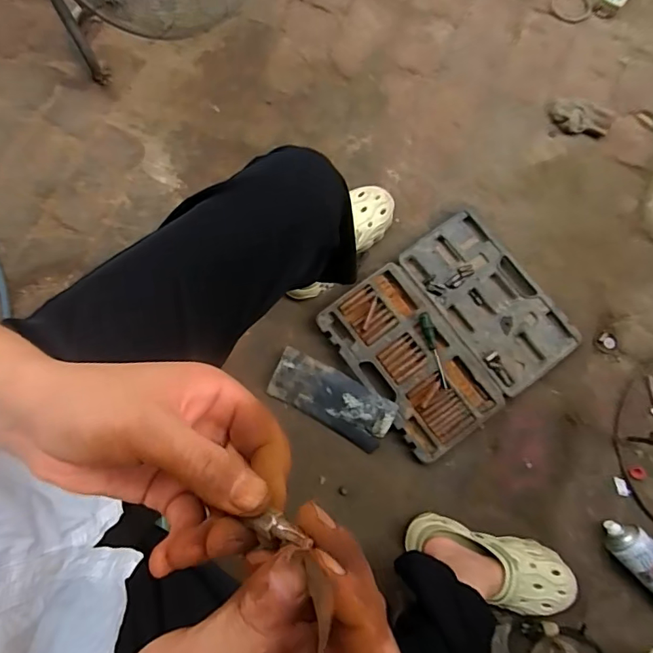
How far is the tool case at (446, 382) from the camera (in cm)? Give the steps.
Endpoints: (366, 387), (521, 268)
Physical size ≈ 37.3 cm
Size in the image = sqrt((521 - 366)^2 + (387 - 268)^2) = 195 px
Focal length ≈ 490 px
Depth = focal length * physical size / size in the image = 490 * 37.3 / 195 = 93.7 cm
